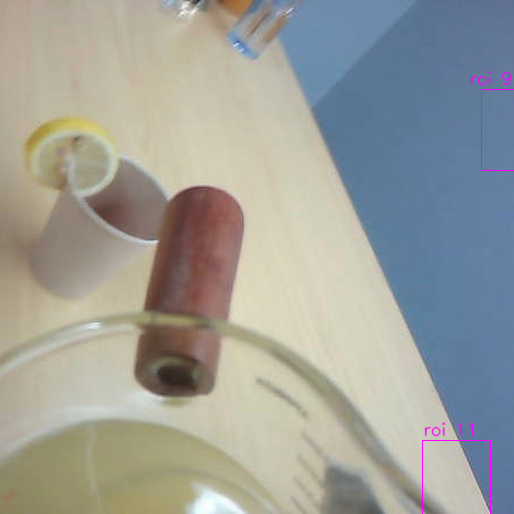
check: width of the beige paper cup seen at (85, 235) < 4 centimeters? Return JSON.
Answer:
{"answer": false}
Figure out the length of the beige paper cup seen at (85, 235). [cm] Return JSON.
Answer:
{"answer_cm": 10.8}
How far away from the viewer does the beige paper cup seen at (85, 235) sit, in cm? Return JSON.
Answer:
{"answer_cm": 32.3}
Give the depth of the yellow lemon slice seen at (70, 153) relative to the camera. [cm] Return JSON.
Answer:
{"answer_cm": 31.9}
